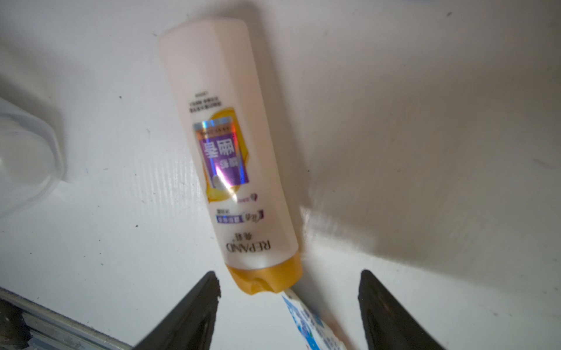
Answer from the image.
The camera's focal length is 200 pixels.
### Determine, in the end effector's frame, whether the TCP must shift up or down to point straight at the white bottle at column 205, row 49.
It's up.

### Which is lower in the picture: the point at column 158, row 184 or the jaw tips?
The jaw tips are lower in the picture.

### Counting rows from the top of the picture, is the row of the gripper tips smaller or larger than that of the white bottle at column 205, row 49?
The row number is larger for the gripper tips.

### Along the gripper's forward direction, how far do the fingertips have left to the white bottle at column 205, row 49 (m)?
Around 0.024 metres forward.

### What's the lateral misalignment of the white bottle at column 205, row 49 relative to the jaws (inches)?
1.2 inches left, more or less.

